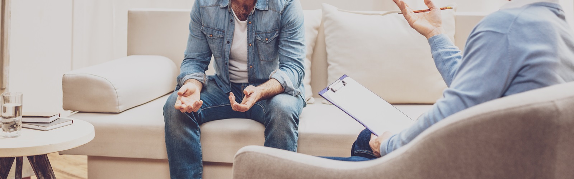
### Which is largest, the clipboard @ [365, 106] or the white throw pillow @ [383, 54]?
white throw pillow

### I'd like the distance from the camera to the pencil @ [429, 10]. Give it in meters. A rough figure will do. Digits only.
2.0

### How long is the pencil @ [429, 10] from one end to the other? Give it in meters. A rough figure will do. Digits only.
0.2

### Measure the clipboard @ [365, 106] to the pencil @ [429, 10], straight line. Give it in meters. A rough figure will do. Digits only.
0.4

